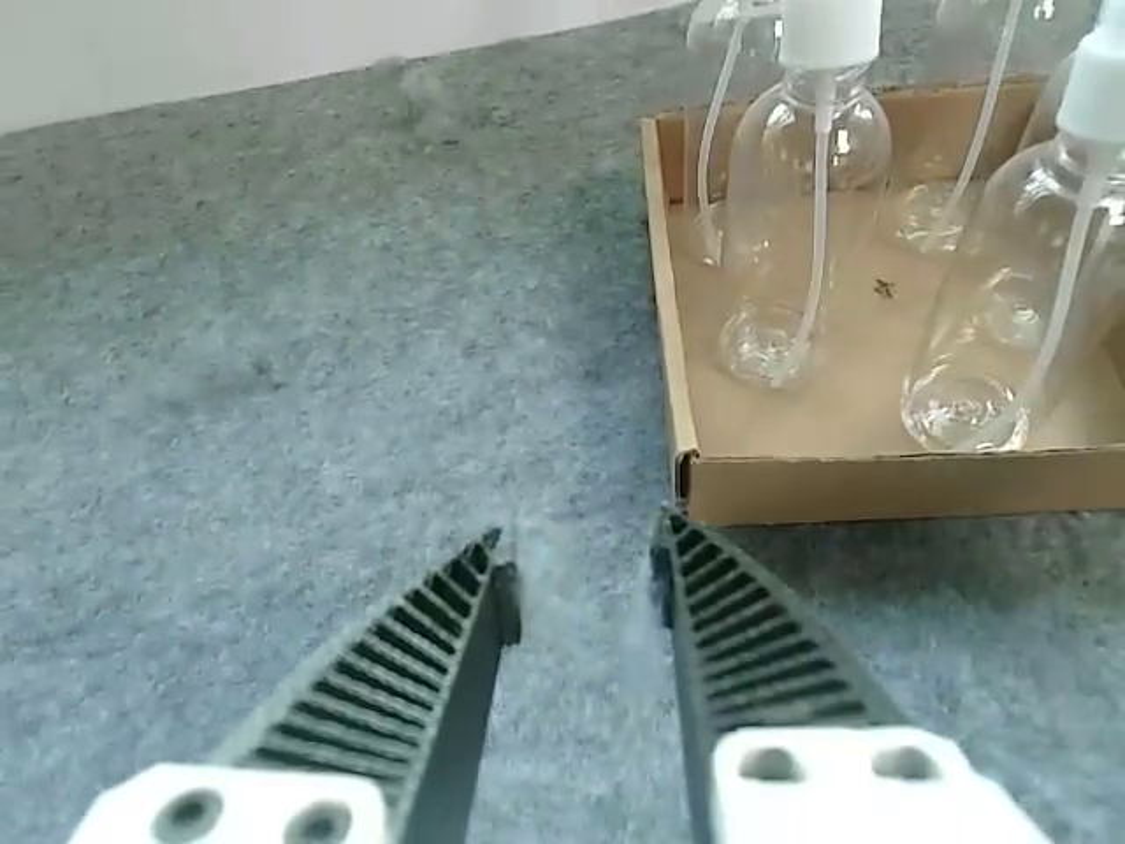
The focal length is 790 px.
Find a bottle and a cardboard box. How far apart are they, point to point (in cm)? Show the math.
Bottle: at (811, 150), depth ~ 20.6 cm
Cardboard box: at (827, 475), depth ~ 21.6 cm
Offset across the image ~ 8.5 cm
Depth offset = 21.6 - 20.6 = 1.0 cm
Total distance = sqrt(offset across the image**2 + depth offset**2) = sqrt(8.5**2 + 1.0**2) = 8.6 cm
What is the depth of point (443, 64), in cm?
40.5
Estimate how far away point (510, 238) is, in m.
0.325
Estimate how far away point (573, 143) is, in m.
0.357
